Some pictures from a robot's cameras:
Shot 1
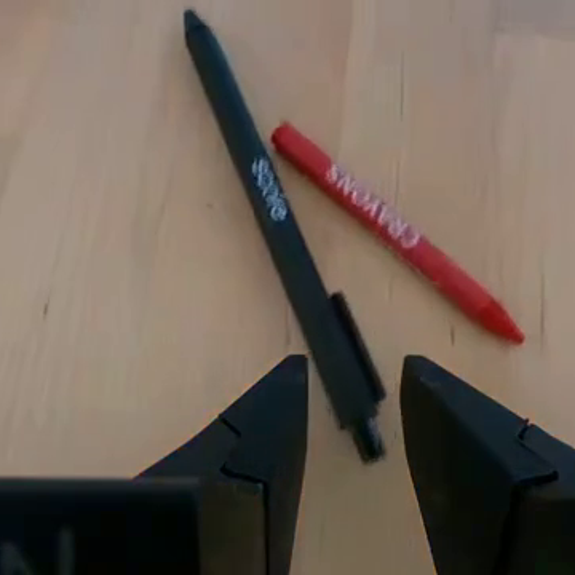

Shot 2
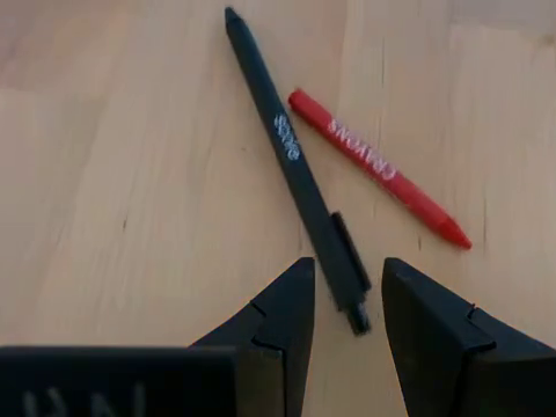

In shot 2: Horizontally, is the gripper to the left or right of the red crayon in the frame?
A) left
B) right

A

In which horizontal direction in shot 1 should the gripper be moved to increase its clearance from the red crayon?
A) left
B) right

A

